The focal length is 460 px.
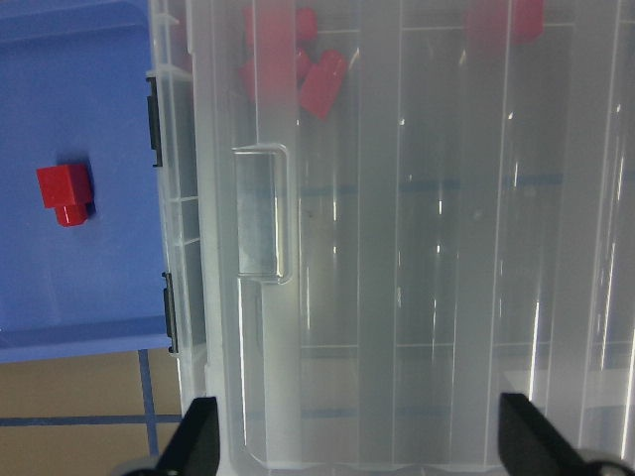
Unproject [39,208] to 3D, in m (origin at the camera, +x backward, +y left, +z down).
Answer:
(-0.451, 0.278, -0.028)

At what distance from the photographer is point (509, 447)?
0.14 meters

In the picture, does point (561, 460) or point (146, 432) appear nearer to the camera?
point (561, 460)

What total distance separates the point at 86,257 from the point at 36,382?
0.15 m

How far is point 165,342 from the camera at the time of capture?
0.44 m

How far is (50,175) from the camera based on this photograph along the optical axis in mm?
418

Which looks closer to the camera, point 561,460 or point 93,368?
point 561,460

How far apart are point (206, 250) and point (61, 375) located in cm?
32.6

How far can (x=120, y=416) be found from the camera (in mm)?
486

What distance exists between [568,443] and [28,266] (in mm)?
498

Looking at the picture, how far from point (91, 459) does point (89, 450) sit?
1.1 cm

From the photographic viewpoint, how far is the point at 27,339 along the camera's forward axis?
463 mm

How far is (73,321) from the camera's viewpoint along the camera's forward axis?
0.47m

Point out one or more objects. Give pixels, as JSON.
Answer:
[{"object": "box", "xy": [418, 248]}]

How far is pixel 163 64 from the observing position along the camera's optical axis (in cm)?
24.4

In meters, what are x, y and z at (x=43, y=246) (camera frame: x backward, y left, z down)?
(-0.457, 0.278, 0.009)

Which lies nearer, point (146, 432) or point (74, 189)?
point (74, 189)

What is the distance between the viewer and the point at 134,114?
0.43m
